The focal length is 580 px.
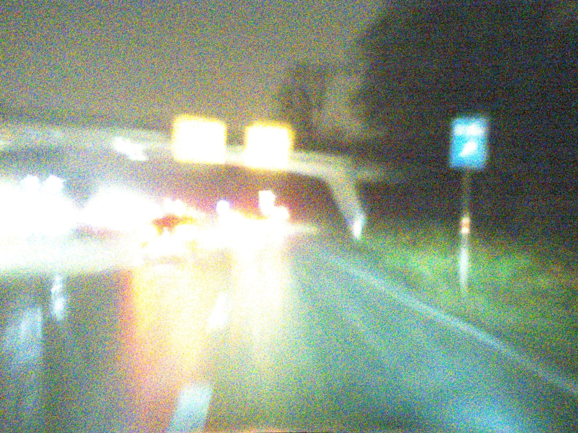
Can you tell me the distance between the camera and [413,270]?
15630 millimetres

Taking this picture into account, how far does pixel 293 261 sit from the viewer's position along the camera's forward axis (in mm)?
47011

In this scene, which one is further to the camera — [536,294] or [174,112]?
[174,112]

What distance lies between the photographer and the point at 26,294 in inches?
424

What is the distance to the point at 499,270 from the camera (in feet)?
48.8

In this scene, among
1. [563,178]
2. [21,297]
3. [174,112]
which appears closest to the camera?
[21,297]

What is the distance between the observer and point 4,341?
271 inches

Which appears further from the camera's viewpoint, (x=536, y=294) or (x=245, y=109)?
(x=245, y=109)

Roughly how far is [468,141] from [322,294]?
4.03 meters

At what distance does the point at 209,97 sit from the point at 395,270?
30458mm

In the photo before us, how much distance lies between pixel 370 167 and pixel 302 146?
889cm

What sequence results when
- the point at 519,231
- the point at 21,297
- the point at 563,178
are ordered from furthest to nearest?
the point at 519,231 > the point at 563,178 > the point at 21,297

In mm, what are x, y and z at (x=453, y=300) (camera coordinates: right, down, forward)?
(2880, 1412, 10212)

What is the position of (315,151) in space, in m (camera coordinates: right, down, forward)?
(2.14, -5.00, 46.79)

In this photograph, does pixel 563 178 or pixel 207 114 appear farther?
pixel 207 114

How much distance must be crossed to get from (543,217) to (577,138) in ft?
6.02

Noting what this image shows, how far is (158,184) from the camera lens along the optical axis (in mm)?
43425

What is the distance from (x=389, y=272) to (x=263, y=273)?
31.6 m

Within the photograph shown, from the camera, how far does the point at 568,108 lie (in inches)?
503

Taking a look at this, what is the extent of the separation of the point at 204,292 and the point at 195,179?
8.22 m

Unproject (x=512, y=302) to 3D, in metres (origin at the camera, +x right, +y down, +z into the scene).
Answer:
(3.82, 1.41, 9.98)

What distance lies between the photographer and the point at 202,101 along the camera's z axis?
43.8 m

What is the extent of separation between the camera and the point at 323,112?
152 ft
